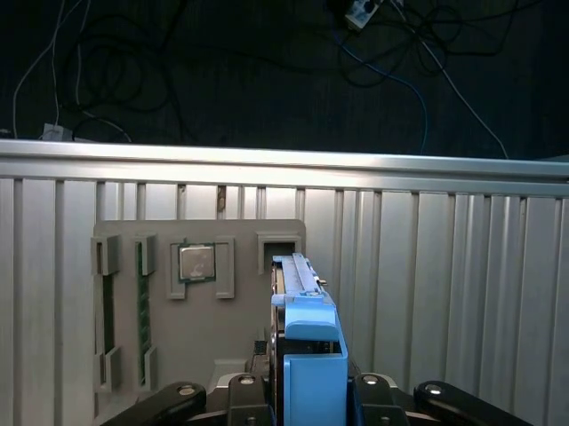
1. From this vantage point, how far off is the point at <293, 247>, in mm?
329 millimetres
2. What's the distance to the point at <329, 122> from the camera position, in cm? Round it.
118 centimetres
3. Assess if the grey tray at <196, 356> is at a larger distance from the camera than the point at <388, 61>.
No
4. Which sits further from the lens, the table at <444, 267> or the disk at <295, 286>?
The table
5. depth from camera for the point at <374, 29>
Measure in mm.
1164 millimetres
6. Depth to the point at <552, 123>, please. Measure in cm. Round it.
121 centimetres
